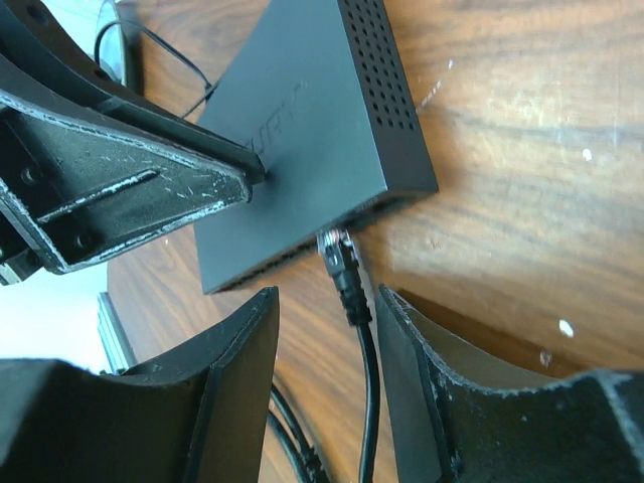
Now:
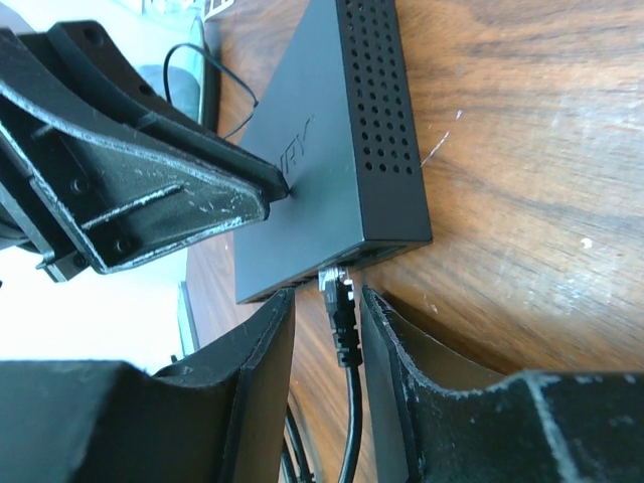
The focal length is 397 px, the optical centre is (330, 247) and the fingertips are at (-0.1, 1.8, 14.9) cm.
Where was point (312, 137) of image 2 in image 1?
[304, 102]
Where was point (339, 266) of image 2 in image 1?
[340, 227]
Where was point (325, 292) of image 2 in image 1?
[325, 256]
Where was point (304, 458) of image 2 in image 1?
[301, 432]
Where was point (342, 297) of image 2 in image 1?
[346, 257]
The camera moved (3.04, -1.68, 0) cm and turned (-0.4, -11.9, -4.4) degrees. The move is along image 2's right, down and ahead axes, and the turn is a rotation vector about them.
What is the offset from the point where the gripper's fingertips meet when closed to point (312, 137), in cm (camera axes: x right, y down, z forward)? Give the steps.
In image 1: (304, 102)
Lens distortion: small
With the camera's turn undone = (304, 102) rotated by (0.4, 11.9, 4.4) degrees = (398, 99)
Disparity in x = 398 - 312 = 86 px
Pixels from centre = 398 - 330 = 68 px
Depth = (focal length * move right - pixels from centre * move ahead) / disparity = (397 * 3.04 - 68 * 0) / 86 = (1206.88 - 0) / 86 = 1206.88 / 86 = 14.0 cm
Right of the camera = (x - centre x) * depth / focal length = (312 - 330) * 14.0 / 397 = -0.6 cm
Down from the camera = (y - centre y) * depth / focal length = (137 - 247) * 14.0 / 397 = -3.9 cm
From the fingertips = (right, down, depth) - fingertips = (-0.6, -3.9, 14.0) - (-0.1, 1.8, 14.9) = (-0.5, -5.7, -0.9) cm
Between the fingers? no
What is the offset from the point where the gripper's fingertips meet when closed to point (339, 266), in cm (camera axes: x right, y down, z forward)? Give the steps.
In image 1: (340, 227)
Lens distortion: small
With the camera's turn undone = (340, 227) rotated by (0.4, 11.9, 4.4) degrees = (426, 228)
Disparity in x = 426 - 339 = 87 px
Pixels from centre = 426 - 330 = 96 px
Depth = (focal length * move right - pixels from centre * move ahead) / disparity = (397 * 3.04 - 96 * 0) / 87 = (1206.88 - 0) / 87 = 1206.88 / 87 = 13.9 cm
Right of the camera = (x - centre x) * depth / focal length = (339 - 330) * 13.9 / 397 = 0.3 cm
Down from the camera = (y - centre y) * depth / focal length = (266 - 247) * 13.9 / 397 = 0.7 cm
From the fingertips = (right, down, depth) - fingertips = (0.3, 0.7, 13.9) - (-0.1, 1.8, 14.9) = (0.4, -1.1, -1.0) cm
Between the fingers? maybe
